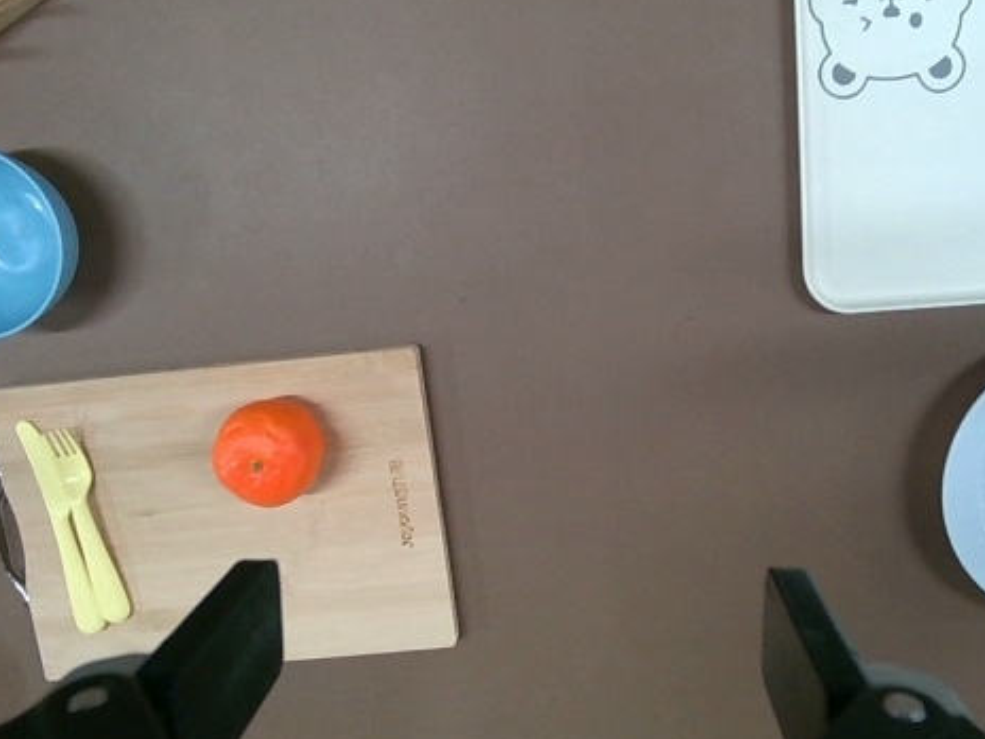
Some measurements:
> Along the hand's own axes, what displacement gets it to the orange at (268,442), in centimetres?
left: 19.9 / down: 6.7 / forward: 38.8
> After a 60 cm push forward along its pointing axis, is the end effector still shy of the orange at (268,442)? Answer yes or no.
no
